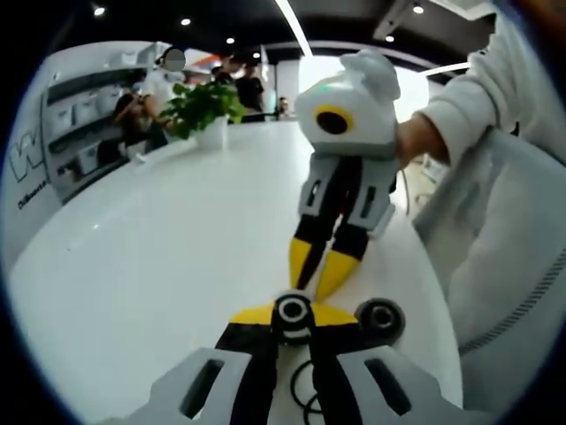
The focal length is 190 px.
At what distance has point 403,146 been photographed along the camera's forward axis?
159mm

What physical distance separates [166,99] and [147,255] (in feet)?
4.812

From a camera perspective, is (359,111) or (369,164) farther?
(369,164)

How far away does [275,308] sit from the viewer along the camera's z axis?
0.377ft

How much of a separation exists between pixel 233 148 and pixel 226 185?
0.378 metres

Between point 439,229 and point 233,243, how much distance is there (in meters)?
0.274

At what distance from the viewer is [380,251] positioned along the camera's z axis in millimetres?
193

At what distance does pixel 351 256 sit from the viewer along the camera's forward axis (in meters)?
0.126

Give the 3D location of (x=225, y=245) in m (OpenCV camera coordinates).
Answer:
(-0.073, 0.032, 0.207)

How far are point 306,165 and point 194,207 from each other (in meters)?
0.286

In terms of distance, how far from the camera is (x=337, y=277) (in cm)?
12.8

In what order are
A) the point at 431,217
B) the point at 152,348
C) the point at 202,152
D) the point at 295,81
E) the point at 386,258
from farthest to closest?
the point at 295,81, the point at 202,152, the point at 431,217, the point at 386,258, the point at 152,348

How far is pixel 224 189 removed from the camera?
34.2 centimetres

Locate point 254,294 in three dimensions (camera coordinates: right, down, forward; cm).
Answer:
(-3.0, 6.7, 15.3)

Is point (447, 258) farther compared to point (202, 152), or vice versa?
point (202, 152)

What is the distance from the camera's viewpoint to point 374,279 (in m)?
0.162

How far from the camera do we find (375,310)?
0.376 feet

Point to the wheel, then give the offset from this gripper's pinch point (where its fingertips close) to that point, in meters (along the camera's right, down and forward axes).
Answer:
(294, 313), offset (0.000, 0.007, 0.001)
